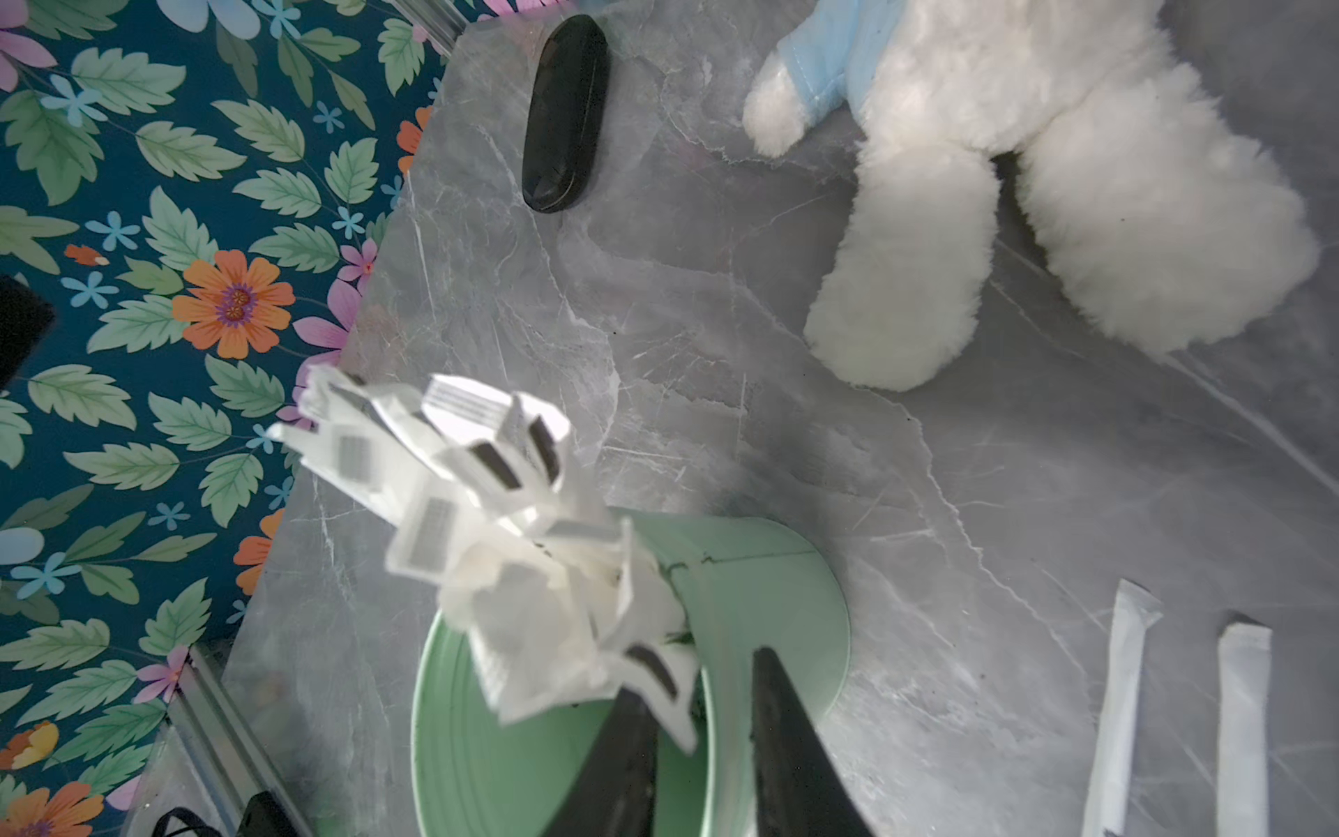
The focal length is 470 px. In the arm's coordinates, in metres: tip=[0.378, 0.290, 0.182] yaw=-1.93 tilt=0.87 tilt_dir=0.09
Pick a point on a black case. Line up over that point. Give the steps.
Black case: at (565, 109)
Spot straight below the gripper: (729, 659)
Offset right in the image: about -0.173 m
Offset up in the image: about 0.333 m
Image right, in the arm's axes = (cos(yaw), sin(yaw)) = (cos(-1.93), sin(-1.93)) = (-0.352, -0.936)
Image up, in the arm's axes = (-sin(yaw), cos(yaw)) = (0.936, -0.352)
Move = offset right * image right + offset up * image up = -0.173 * (-0.352, -0.936) + 0.333 * (0.936, -0.352) = (0.373, 0.045) m
Goal = tip + move = (0.378, 0.290) + (0.373, 0.045) = (0.751, 0.335) m
Distance to move = sqrt(0.373^2 + 0.045^2) = 0.376 m
Lined up to begin with (within 0.02 m)? 0.376 >= 0.02, so no
